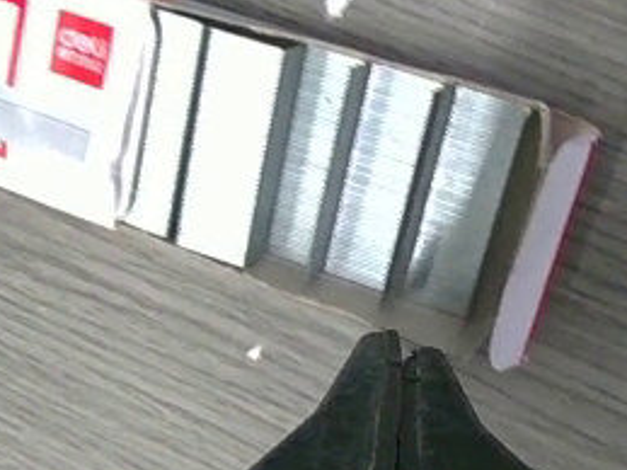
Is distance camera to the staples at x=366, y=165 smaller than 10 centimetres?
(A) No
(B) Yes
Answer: (A) No
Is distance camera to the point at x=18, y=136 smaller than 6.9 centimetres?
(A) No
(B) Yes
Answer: (A) No
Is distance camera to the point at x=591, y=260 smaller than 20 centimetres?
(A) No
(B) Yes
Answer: (B) Yes
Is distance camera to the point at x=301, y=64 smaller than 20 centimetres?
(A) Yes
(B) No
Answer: (A) Yes
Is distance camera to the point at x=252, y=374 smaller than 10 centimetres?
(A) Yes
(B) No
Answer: (B) No
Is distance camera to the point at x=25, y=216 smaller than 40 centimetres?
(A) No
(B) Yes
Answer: (B) Yes
